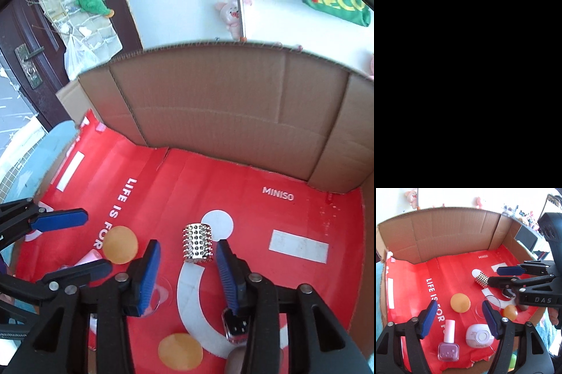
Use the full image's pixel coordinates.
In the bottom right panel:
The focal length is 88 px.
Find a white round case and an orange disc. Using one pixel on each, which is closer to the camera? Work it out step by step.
White round case: at (479, 336), depth ≈ 11.9 cm
Orange disc: at (460, 305), depth ≈ 15.1 cm
Comparison: 11.9 < 15.1
Closer to the camera: white round case
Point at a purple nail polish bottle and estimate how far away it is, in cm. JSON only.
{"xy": [449, 342], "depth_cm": 11.5}
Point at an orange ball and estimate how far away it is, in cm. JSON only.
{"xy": [510, 312], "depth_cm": 15.6}
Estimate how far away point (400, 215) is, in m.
0.10
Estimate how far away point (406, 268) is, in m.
0.18
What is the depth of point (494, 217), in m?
0.17
